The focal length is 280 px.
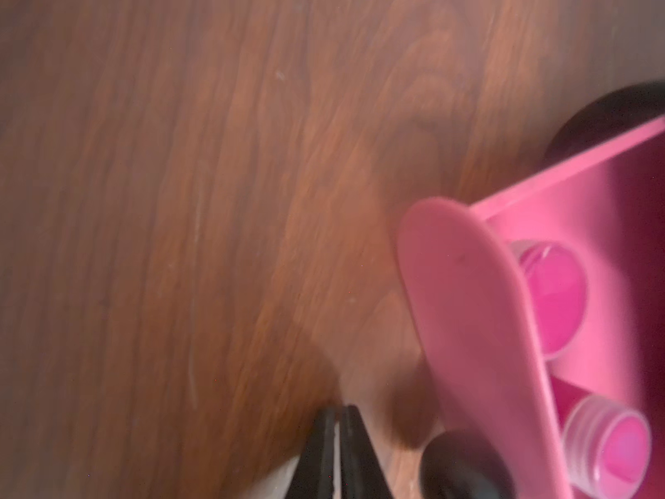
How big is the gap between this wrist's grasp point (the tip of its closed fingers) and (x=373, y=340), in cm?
2.5

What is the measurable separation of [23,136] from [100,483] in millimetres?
82

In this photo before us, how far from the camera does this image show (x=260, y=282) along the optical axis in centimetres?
8.8

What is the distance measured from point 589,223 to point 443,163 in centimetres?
8.3

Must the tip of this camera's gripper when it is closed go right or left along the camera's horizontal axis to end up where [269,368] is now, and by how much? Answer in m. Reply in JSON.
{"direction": "left", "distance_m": 0.023}

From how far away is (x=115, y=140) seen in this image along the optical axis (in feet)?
0.241

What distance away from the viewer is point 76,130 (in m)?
0.071

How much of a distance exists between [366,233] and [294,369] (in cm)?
5.0

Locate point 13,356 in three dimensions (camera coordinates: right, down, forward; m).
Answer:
(-0.074, 0.023, 0.066)

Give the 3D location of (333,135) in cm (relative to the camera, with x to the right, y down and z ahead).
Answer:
(0.0, -3.6, 9.6)

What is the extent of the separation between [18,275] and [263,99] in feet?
0.242

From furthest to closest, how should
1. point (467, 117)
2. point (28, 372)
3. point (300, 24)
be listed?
point (467, 117), point (300, 24), point (28, 372)

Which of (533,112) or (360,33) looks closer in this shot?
(360,33)

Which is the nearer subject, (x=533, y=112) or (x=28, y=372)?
(x=28, y=372)

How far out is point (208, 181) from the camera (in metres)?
0.082

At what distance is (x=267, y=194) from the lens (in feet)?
0.288

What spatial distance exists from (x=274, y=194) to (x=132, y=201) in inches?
1.46

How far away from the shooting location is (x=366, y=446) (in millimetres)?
72

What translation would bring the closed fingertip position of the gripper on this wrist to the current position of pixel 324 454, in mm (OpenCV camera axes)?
(-5, -3, -24)

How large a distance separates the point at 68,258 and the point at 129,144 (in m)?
0.030

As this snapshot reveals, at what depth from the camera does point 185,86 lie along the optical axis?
79 millimetres

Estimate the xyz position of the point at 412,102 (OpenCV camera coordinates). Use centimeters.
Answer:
(3.2, -5.4, 10.9)

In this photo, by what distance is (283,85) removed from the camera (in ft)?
0.294

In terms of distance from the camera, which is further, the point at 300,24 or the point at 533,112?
the point at 533,112

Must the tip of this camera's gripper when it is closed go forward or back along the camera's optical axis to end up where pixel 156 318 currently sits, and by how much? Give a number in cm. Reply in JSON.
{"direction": "back", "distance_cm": 1.8}

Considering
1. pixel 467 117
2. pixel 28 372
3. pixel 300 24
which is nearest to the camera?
pixel 28 372

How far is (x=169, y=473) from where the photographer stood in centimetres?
7.9
